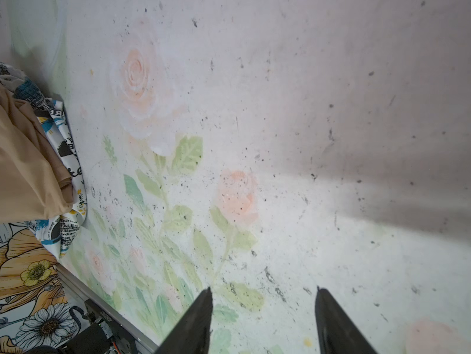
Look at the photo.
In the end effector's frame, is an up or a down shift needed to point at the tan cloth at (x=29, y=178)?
Move the gripper down.

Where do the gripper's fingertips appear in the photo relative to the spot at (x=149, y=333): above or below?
In the photo, the gripper's fingertips are above the spot at (x=149, y=333).

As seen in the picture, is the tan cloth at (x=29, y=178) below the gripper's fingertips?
No.

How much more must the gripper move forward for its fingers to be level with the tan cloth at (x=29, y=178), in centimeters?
19.2 centimeters in the pointing direction.

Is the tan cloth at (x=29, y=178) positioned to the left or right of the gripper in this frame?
Should be left.

